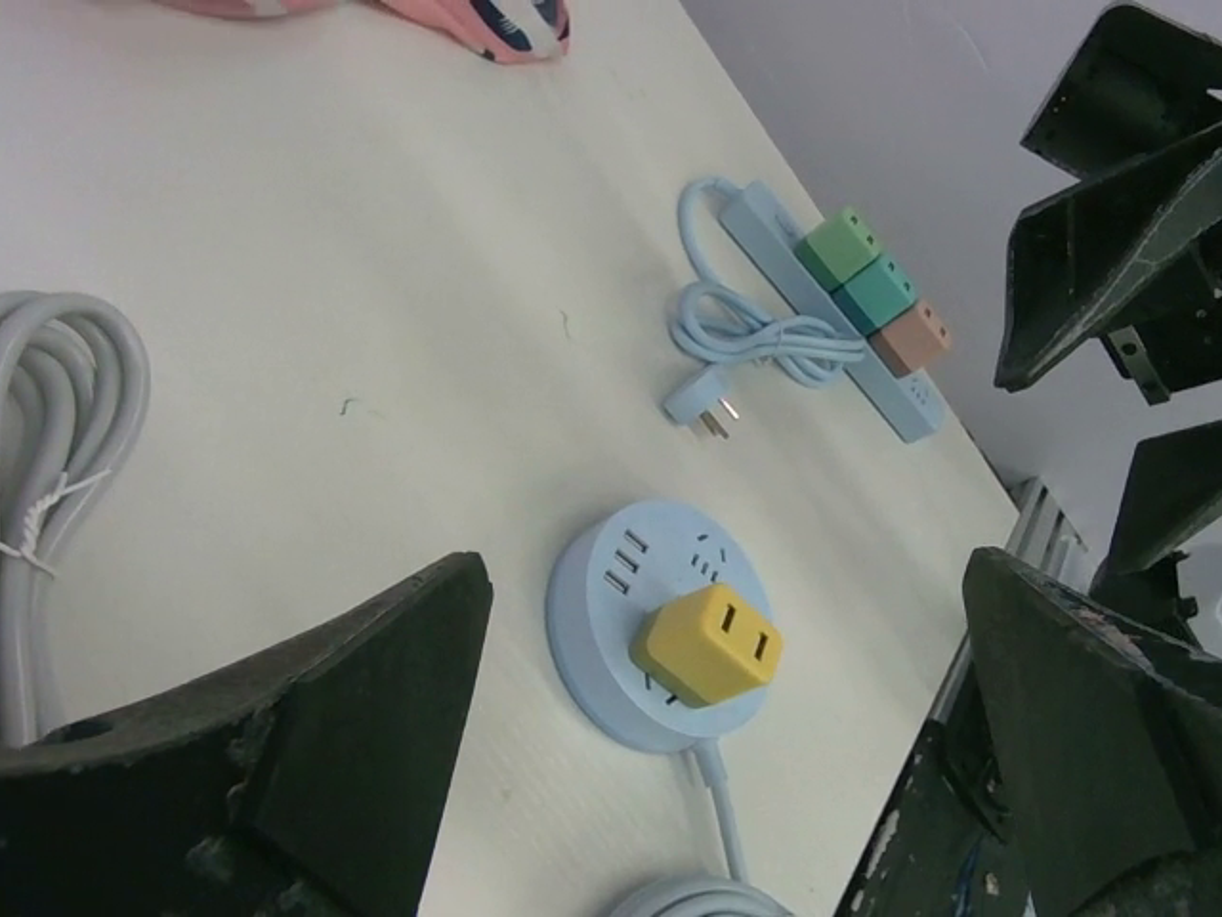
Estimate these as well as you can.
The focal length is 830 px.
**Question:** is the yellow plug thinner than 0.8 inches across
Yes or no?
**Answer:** no

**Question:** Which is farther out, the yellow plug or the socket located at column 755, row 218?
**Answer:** socket

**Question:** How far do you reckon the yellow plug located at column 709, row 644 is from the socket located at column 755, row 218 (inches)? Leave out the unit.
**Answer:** 14.4

